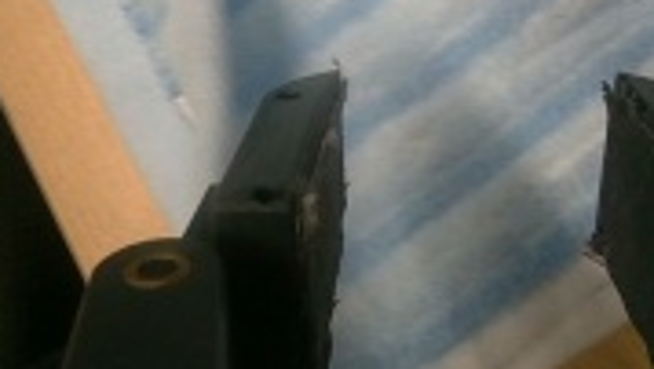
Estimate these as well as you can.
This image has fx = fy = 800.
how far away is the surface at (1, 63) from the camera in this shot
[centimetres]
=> approx. 18.2 centimetres
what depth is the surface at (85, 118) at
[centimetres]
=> approx. 17.2 centimetres
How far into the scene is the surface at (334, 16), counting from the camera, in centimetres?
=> approx. 15.7 centimetres
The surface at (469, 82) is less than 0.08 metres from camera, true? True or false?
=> false
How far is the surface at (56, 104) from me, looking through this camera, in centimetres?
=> approx. 17.5 centimetres
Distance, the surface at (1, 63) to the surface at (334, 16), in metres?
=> approx. 0.078 metres
